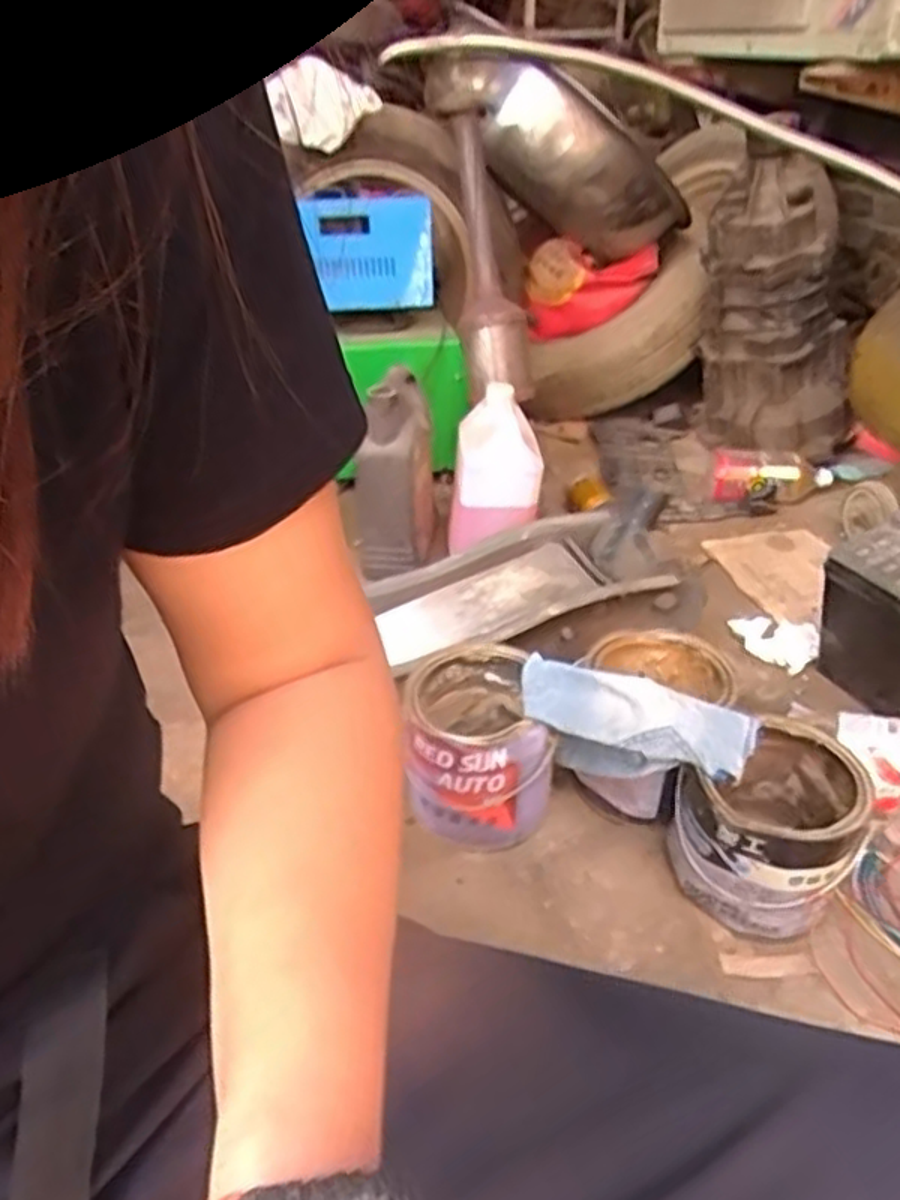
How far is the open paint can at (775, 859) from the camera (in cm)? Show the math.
Edges: (769, 716), (769, 940)
True span ≈ 21.5 cm
Apparent span = 940 - 716 = 224 px
Focal length ≈ 900 px
Depth = focal length · true span / apparent span = 900 · 21.5 / 224 = 86.4 cm
